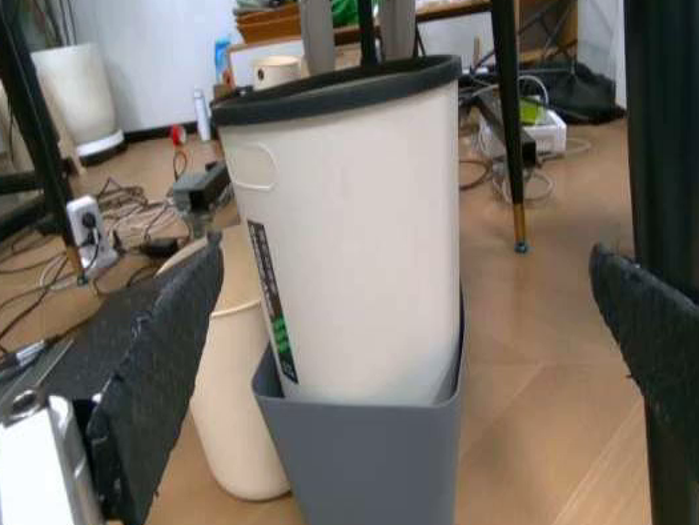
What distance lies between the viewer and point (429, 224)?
1.145ft

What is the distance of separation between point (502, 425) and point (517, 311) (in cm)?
25.9

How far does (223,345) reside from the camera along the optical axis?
0.516 metres

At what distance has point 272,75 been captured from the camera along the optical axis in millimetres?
2055

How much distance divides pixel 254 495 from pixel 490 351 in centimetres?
44.5

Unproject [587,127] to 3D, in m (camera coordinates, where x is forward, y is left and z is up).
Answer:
(1.692, -0.967, 0.411)

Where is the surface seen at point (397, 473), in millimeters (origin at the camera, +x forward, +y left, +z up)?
(397, -45, -145)

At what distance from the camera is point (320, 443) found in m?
0.402

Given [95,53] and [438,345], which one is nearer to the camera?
[438,345]

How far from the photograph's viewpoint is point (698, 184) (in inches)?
10.24

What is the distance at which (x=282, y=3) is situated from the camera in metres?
2.240

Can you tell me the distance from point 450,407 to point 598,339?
53.8 cm

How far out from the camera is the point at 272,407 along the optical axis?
1.315 feet

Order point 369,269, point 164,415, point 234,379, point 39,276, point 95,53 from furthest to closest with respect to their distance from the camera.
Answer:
point 95,53 → point 39,276 → point 234,379 → point 369,269 → point 164,415

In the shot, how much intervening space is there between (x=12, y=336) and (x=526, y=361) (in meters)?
1.222

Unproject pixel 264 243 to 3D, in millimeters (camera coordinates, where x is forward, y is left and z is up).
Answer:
(360, 70, 13)

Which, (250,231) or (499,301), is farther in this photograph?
(499,301)

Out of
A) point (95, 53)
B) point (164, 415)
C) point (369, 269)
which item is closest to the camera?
point (164, 415)

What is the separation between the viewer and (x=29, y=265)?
57.39 inches

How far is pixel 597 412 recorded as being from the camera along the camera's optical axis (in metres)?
0.640

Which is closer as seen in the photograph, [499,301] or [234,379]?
[234,379]

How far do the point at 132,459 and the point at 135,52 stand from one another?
312.3 centimetres

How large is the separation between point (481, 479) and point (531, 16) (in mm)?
2033
